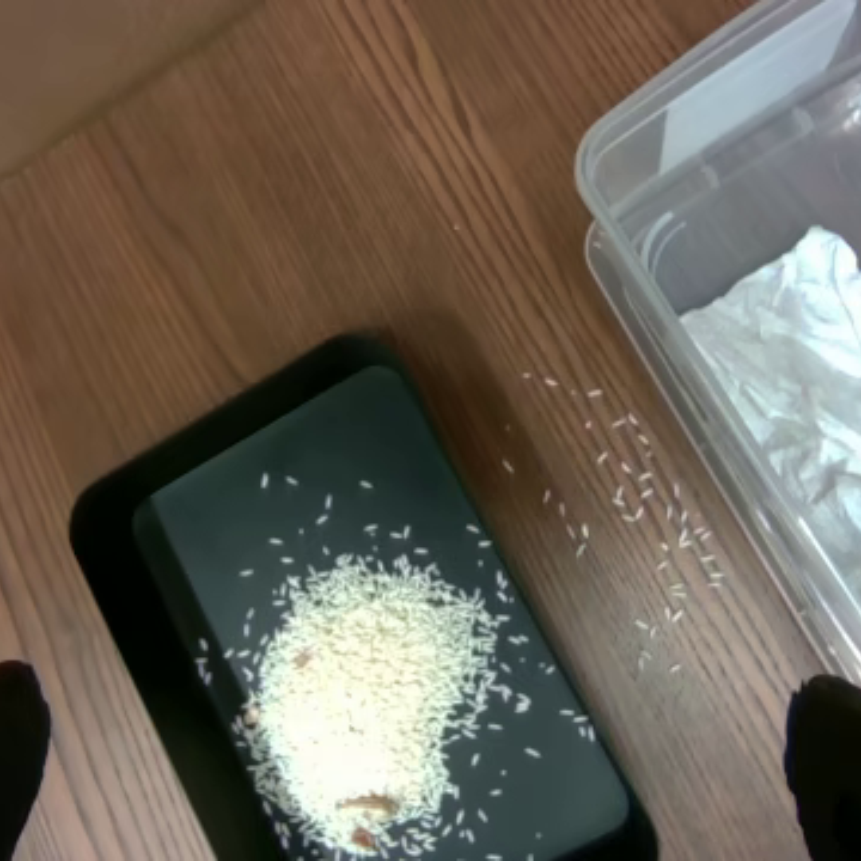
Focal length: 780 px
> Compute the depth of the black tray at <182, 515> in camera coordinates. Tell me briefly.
Approximately 16.1 inches.
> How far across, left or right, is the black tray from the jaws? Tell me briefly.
Roughly 4.9 inches left for the black tray.
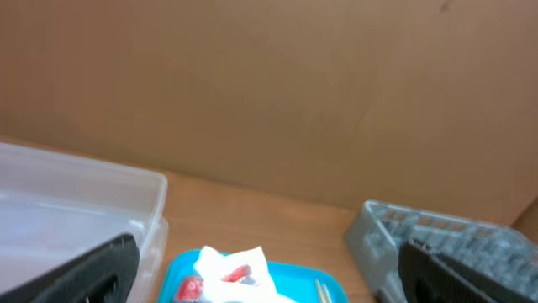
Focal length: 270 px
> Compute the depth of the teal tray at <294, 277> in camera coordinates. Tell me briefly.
Approximately 19.5 inches.
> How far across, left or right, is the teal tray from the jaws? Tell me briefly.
Roughly 1.8 inches right for the teal tray.
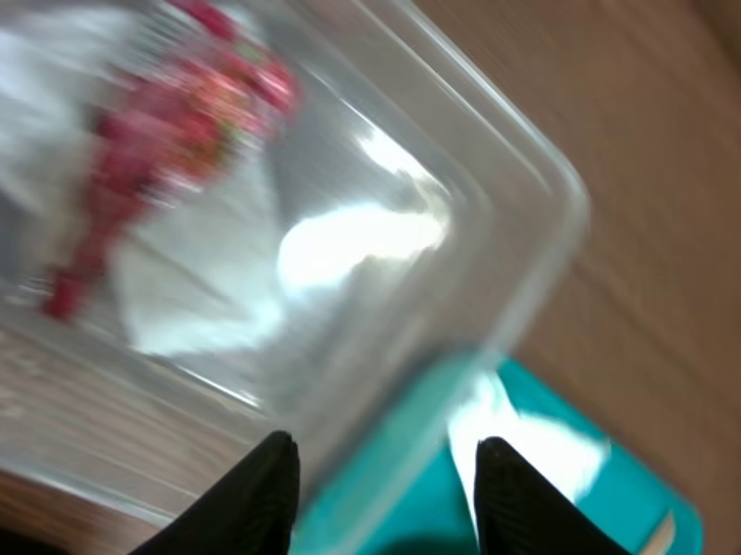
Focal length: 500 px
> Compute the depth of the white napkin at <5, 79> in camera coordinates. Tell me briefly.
Approximately 7.2 inches.
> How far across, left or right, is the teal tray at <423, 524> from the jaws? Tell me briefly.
Roughly 0.9 inches right for the teal tray.
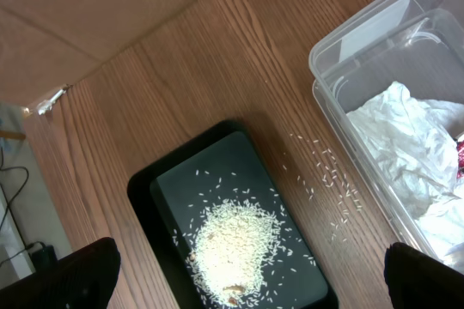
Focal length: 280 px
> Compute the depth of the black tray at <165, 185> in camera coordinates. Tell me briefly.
Approximately 16.1 inches.
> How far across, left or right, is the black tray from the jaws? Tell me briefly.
Roughly 5.1 inches left for the black tray.
